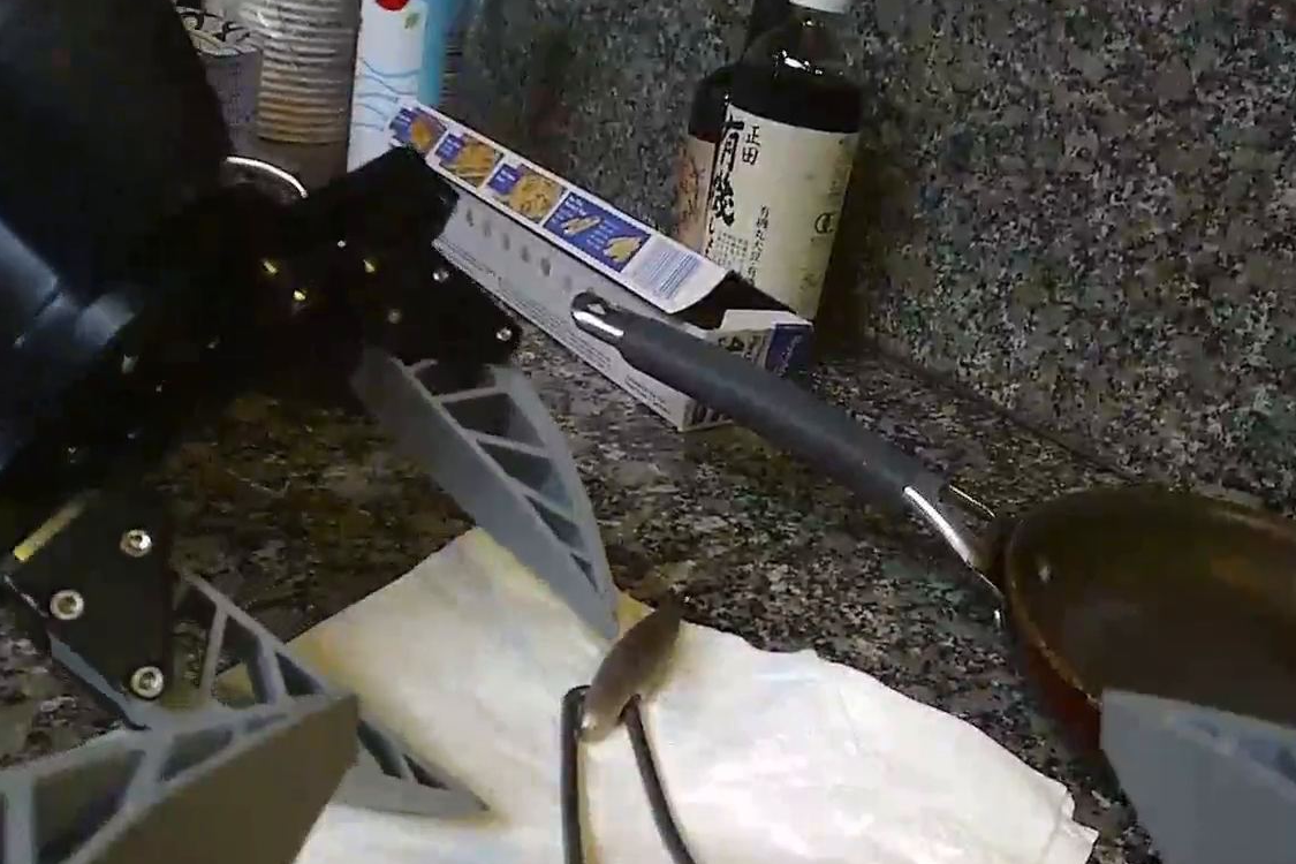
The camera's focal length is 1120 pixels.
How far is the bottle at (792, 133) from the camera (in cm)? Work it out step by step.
Actual span ≈ 6.6 cm
Opposite edges: (724, 118), (856, 148)
Span in pixels = √((856 − 724)² + (148 − 118)²) = 135 px
Distance from the camera = focal length × actual span ÷ span in pixels = 1120 × 6.6 ÷ 135 = 54.8 cm
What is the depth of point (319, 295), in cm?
22.4
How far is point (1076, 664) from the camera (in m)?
0.375
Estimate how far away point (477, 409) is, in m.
0.239
